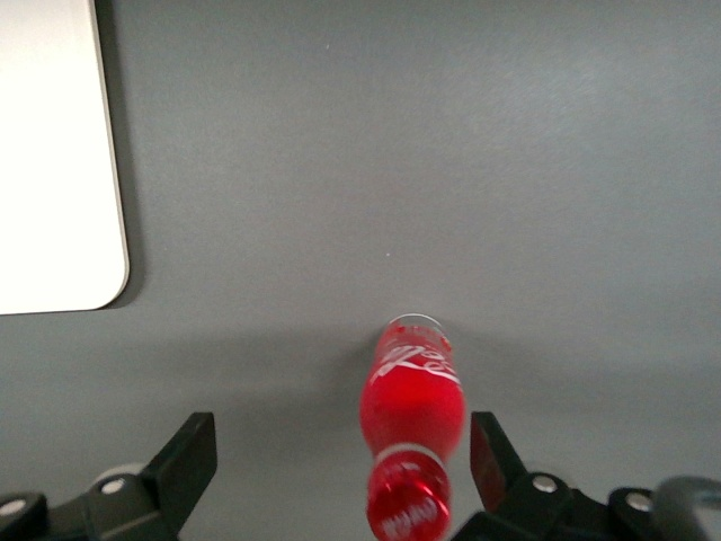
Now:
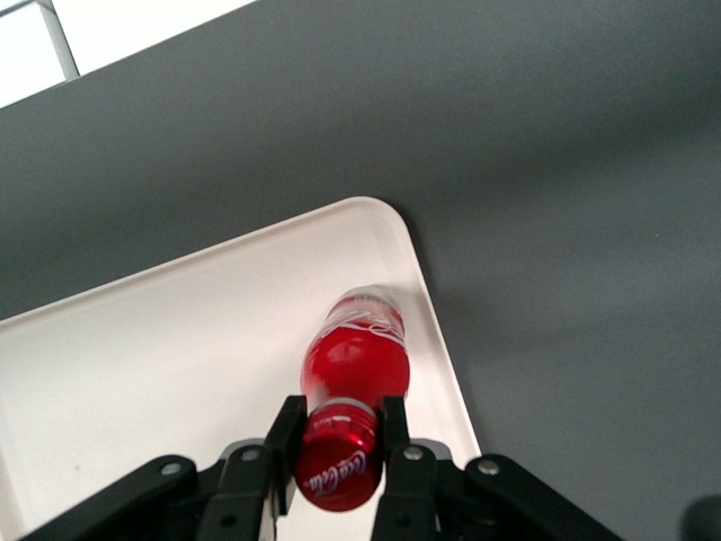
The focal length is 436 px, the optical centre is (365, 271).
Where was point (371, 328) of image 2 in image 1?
moved
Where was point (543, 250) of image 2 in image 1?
[206, 32]
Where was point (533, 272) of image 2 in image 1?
[192, 51]
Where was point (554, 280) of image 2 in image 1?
[210, 64]
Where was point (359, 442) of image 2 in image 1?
moved
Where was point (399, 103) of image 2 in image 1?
out of view
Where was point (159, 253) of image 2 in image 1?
out of view
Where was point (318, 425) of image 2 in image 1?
moved
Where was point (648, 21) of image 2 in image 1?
out of view
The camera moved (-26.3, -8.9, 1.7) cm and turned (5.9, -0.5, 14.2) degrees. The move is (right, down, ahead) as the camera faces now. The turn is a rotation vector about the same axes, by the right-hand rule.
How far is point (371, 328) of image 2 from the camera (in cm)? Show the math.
Same point in image 1: it moved, so can't triangulate
Depth ≈ 20.1 cm
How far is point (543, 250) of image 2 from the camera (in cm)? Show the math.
Same point in image 1: (206, 32)
Lens distortion: small
Corrected for the turn = (206, 32) rotated by (-5.9, 0.5, -14.2) degrees = (171, 130)
Shift in x = 171 − 543 = -372 px
Pixels from centre = 171 − 365 = -194 px
Depth = (focal length × move right − pixels from centre × move ahead) / shift = (436 × (-26.3) − (-194) × 1.7) / (-372) = (-11466.8 − (-329.8)) / (-372) = -11137 / (-372) = 29.9 cm
